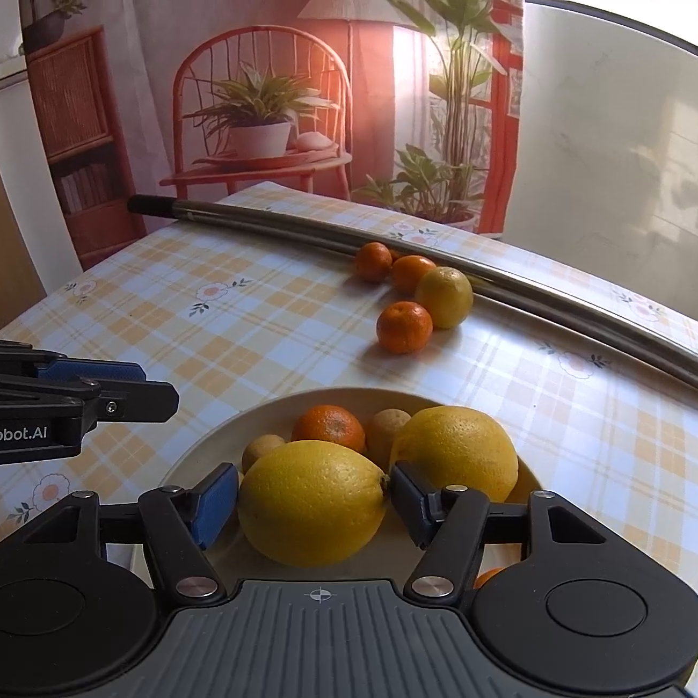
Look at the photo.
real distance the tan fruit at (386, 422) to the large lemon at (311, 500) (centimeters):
9.5
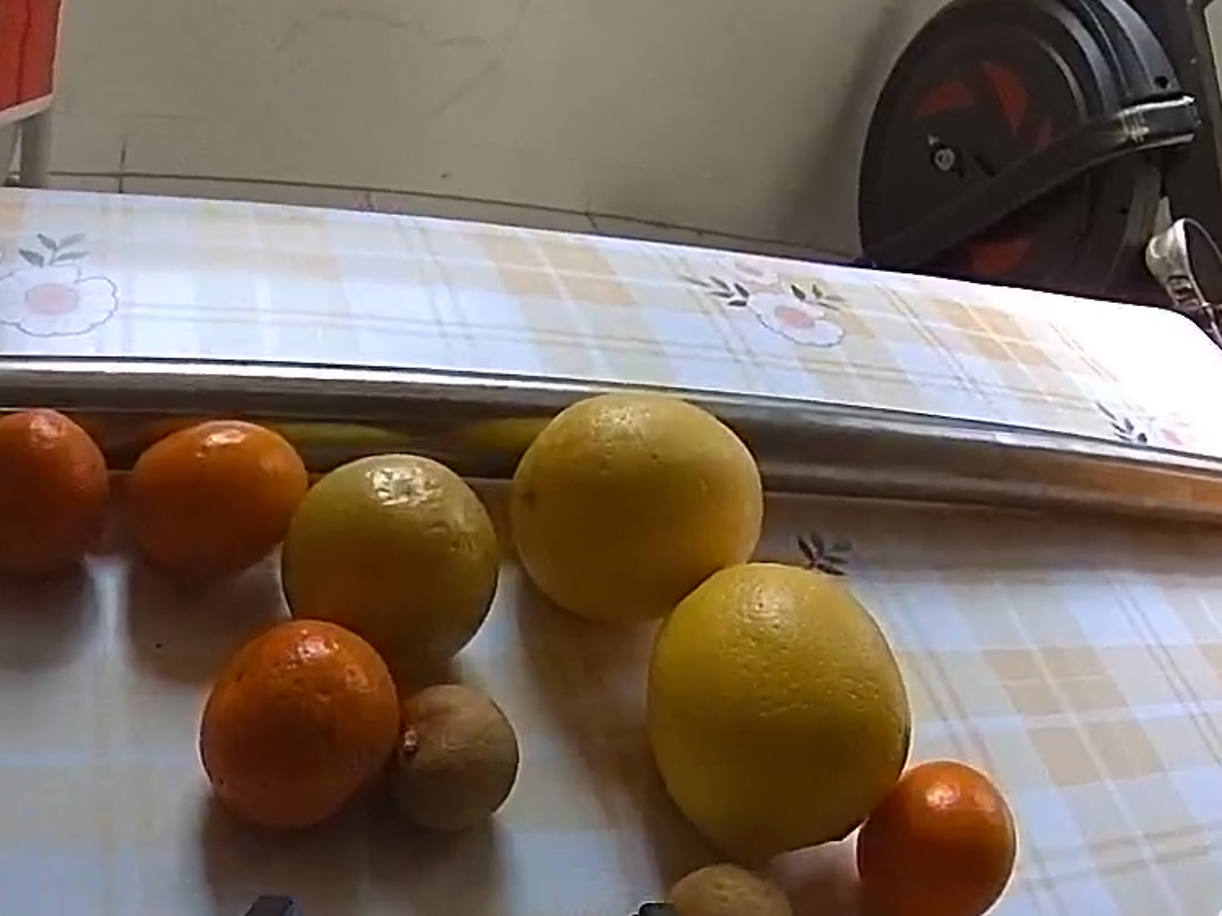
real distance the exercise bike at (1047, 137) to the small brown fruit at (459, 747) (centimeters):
119.8
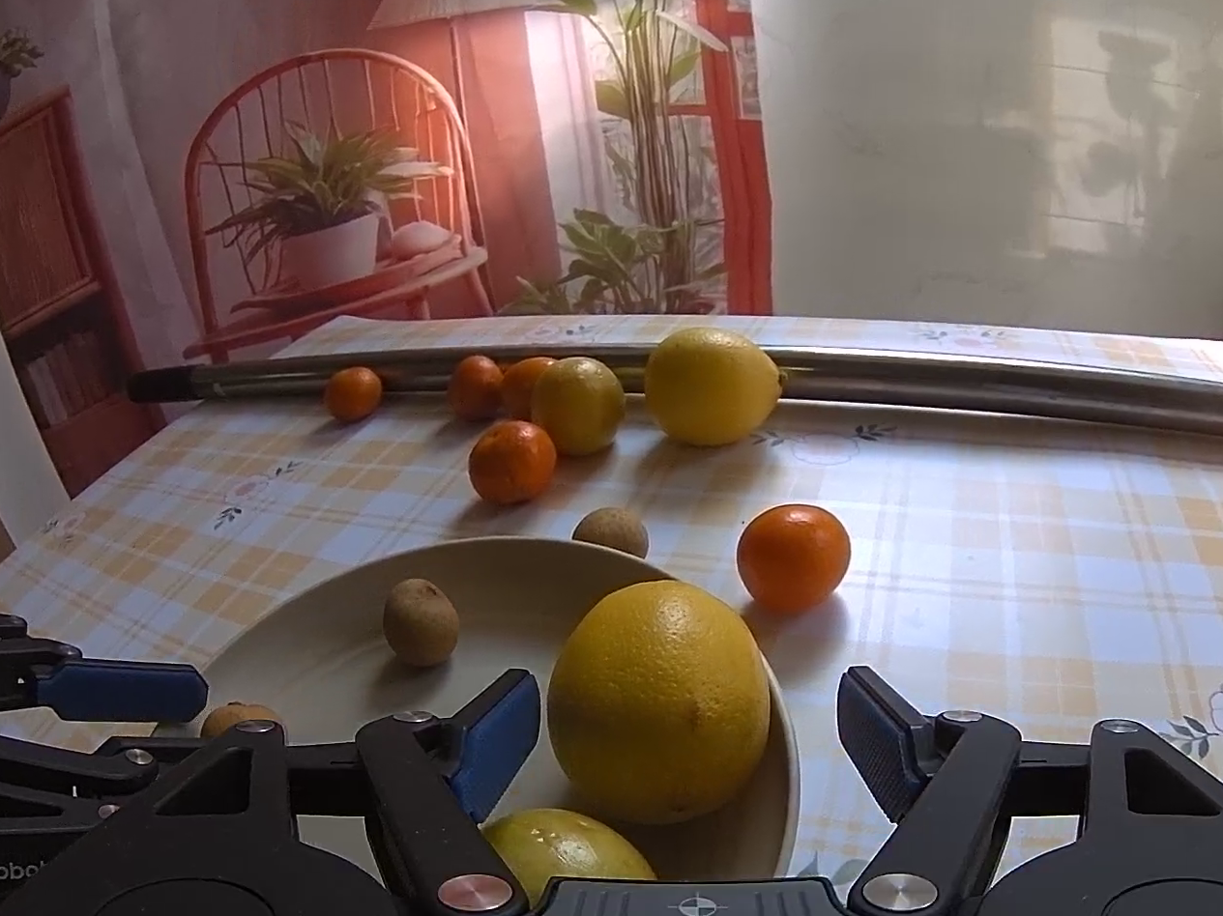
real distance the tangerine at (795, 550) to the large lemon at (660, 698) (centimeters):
9.4
